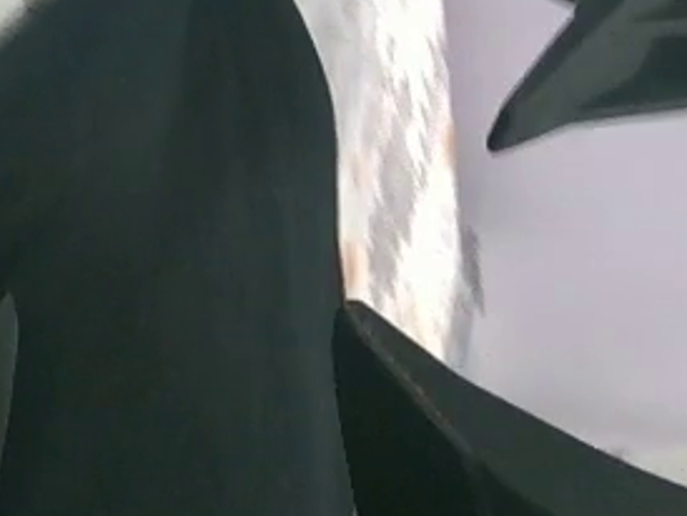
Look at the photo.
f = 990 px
Prompt: the black shirt at (144, 316) further than 20 inches from cam
(Y/N)
Response: N

Prompt: For this image, determine the depth of the surface at (397, 369).
Response: It's 4.5 inches away.

Prompt: The surface at (21, 154) is how far from the camera?
Response: I'd say 6.4 inches.

Prompt: Is the surface at (274, 86) nearer to the point the photo was taken from than the surface at (3, 219)? (Y/N)
Response: N

Prompt: What's the camera depth reading for the surface at (540, 402)?
Response: It's 40.3 inches away.

Prompt: Do you think the surface at (11, 129) or the surface at (282, 123) is closer to the camera?
Response: It looks like the surface at (11, 129) is nearer.

